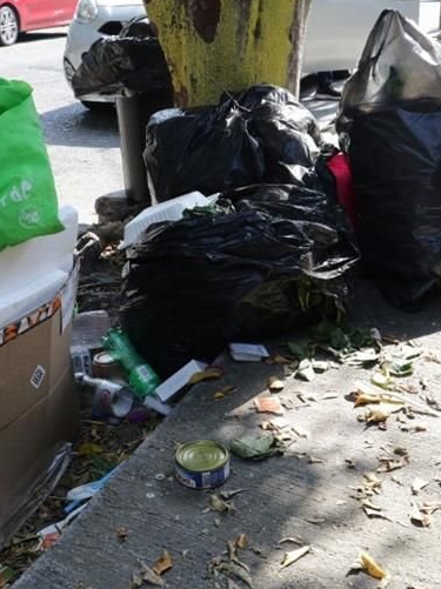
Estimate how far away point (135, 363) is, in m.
3.049
